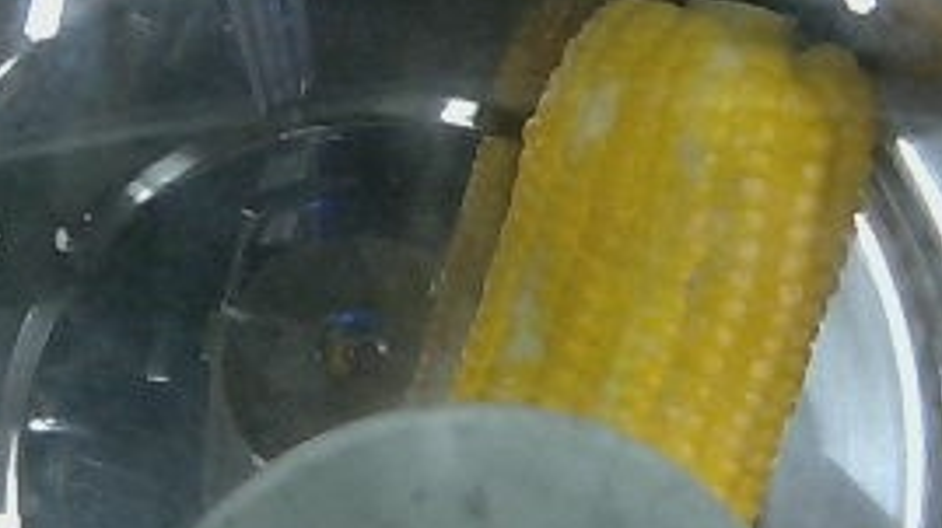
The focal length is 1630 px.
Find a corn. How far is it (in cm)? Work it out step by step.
Position in the image: (691, 173)
Endpoints: (515, 186), (831, 289)
Span in the image = √((831 − 515)² + (289 − 186)²) = 332 px
Real span ≈ 4.9 cm
Distance from the camera = focal length × real span ÷ span in the image = 1630 × 4.9 ÷ 332 = 24.1 cm
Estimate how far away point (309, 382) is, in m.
0.293
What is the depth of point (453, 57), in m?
0.275
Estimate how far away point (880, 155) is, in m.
0.248
